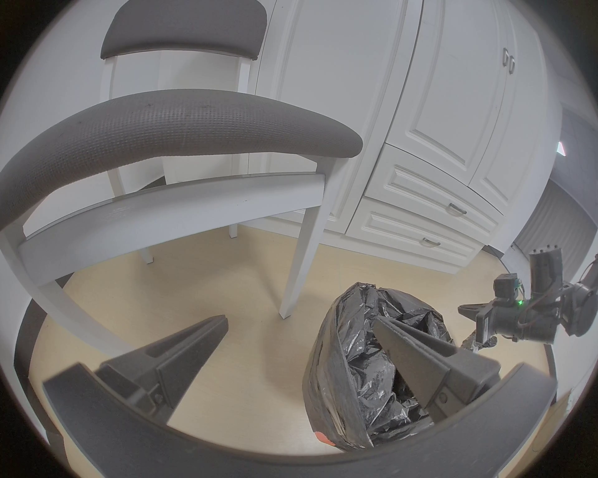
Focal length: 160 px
(1) Tell me by how much the point at (310, 311) is farther from the camera than the point at (332, 138).
a: 337mm b: 663mm
Solution: a
(2) Is it the point at (276, 165) or the point at (404, 239) that's closer to the camera?
a: the point at (276, 165) b: the point at (404, 239)
Solution: a
(3) Give an estimate of the distance between the point at (187, 256) and the point at (276, 165).
a: 440mm b: 1746mm c: 696mm d: 1102mm
Solution: a
